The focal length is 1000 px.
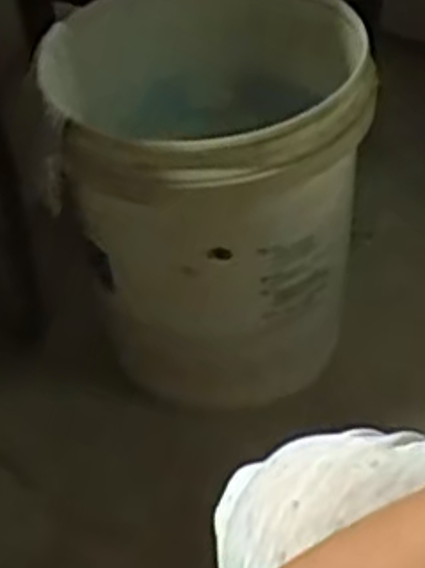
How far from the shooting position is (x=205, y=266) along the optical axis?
83.4 cm

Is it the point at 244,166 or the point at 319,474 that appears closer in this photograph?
the point at 319,474

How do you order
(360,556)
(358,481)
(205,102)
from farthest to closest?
(205,102), (358,481), (360,556)

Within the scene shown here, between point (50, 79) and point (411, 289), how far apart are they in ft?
1.712

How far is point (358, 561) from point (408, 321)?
856mm

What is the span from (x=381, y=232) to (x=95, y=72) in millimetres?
371

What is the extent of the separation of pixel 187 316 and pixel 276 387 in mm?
156

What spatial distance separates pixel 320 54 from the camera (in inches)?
36.10

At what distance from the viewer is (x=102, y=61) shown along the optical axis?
3.287 ft

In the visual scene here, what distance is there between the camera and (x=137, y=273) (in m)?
0.871

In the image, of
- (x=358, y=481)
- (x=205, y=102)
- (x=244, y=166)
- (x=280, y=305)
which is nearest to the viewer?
(x=358, y=481)

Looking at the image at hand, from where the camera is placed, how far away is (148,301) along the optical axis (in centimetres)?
89.7

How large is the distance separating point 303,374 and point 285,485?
0.607m

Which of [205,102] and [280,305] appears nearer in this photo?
[280,305]

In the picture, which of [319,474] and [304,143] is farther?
[304,143]

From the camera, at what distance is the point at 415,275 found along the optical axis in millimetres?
1156

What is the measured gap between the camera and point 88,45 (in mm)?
987

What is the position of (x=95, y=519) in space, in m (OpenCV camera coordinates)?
(-0.102, 0.204, 0.860)

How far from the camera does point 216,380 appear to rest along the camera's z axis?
97.4cm

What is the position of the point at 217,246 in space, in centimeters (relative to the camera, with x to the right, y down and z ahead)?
(0.4, -3.1, 82.3)

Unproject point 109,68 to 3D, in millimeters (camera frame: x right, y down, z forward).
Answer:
(-104, -216, 1009)

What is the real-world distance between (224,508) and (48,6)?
805 millimetres

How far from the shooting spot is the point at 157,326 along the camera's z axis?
36.31 inches
